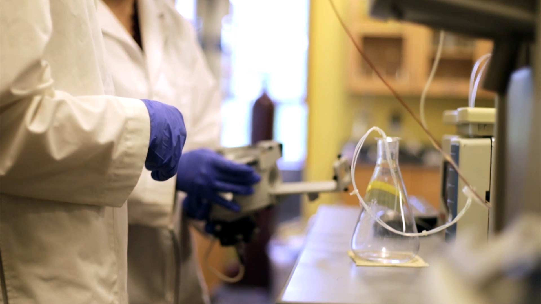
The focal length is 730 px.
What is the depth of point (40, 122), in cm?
95.5
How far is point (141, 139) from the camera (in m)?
1.046
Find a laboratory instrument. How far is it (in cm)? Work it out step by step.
Position in the image: (265, 191)
Opposite edges: (205, 227), (341, 156)
Size in the image = √((341 - 205)² + (227 - 156)²) = 153 px
True size ≈ 29.9 cm
Distance from the camera = focal length · true size / size in the image = 730 · 29.9 / 153 = 142.7 cm
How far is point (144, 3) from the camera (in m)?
1.543
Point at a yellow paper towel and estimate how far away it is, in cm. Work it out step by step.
Position in the image: (370, 263)
Opposite edges: (347, 254), (427, 264)
Size in the image = √((427 - 347)² + (264 - 254)²) = 81 px
True size ≈ 11.9 cm
Distance from the camera = focal length · true size / size in the image = 730 · 11.9 / 81 = 107.2 cm
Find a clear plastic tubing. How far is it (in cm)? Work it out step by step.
Position in the image: (396, 181)
Opposite edges: (353, 159), (450, 225)
Size in the image = √((450 - 353)² + (225 - 159)²) = 117 px
True size ≈ 17.5 cm
Distance from the camera = focal length · true size / size in the image = 730 · 17.5 / 117 = 109.2 cm
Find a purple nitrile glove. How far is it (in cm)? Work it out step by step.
Position in the image: (212, 181)
Opposite edges: (176, 183), (259, 178)
Size in the image = √((259 - 176)² + (183 - 178)²) = 83 px
True size ≈ 16.1 cm
Distance from the camera = focal length · true size / size in the image = 730 · 16.1 / 83 = 141.6 cm
